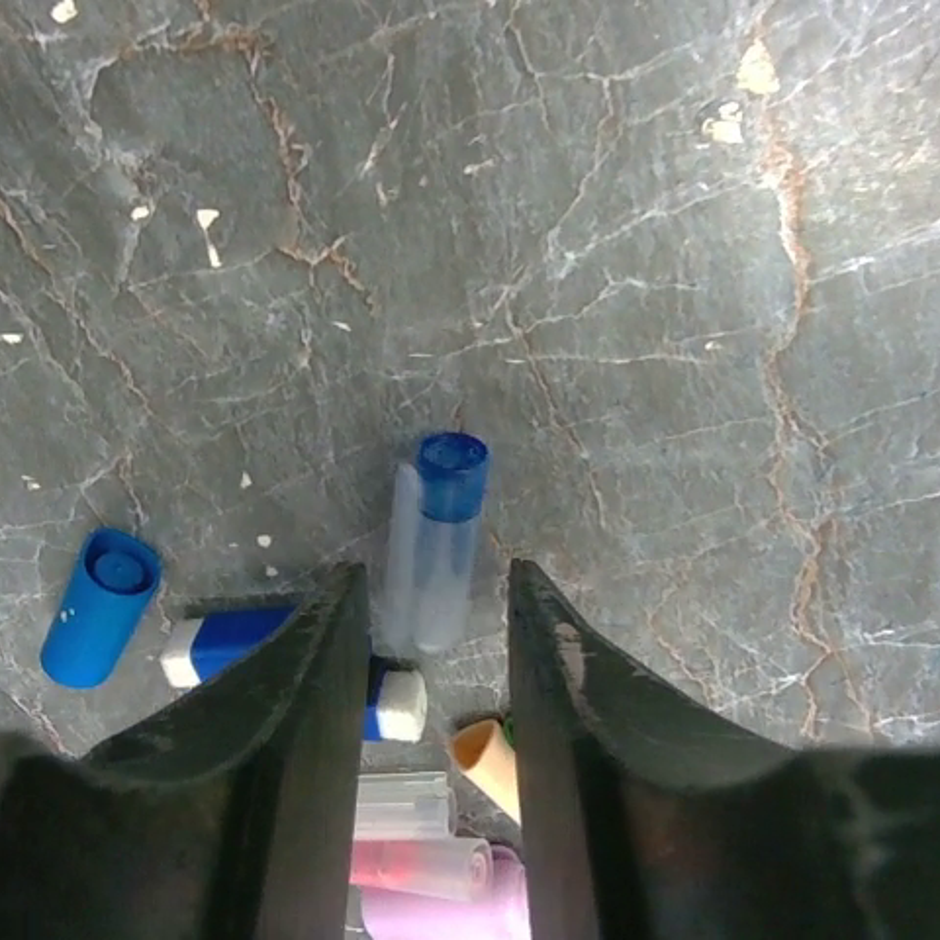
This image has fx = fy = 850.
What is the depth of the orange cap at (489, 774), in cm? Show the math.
Real size: about 2.0 cm
Opposite edges: (472, 723), (502, 811)
Apparent size = sqrt((502 - 472)^2 + (811 - 723)^2) = 93 px
Distance from the camera = focal length * real size / apparent size = 850 * 2.0 / 93 = 18.3 cm
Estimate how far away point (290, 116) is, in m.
0.117
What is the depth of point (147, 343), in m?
0.139
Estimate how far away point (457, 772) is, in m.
0.190
